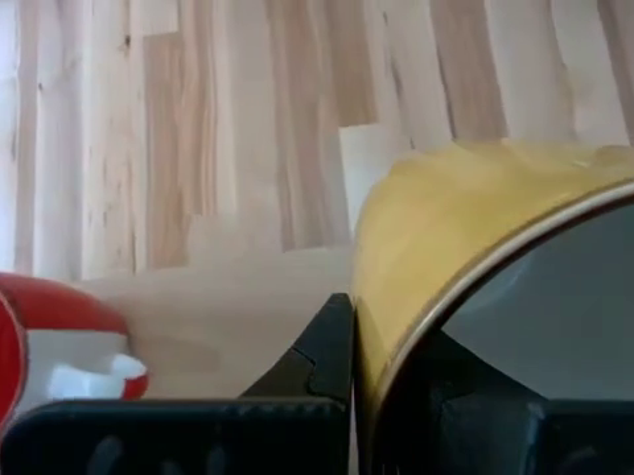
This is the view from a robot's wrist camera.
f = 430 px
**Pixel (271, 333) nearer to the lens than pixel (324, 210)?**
yes

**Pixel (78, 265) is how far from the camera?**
I'd estimate 35.5 centimetres.

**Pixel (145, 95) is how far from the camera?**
Around 37.7 centimetres.

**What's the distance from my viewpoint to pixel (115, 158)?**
Maybe 36.9 centimetres.

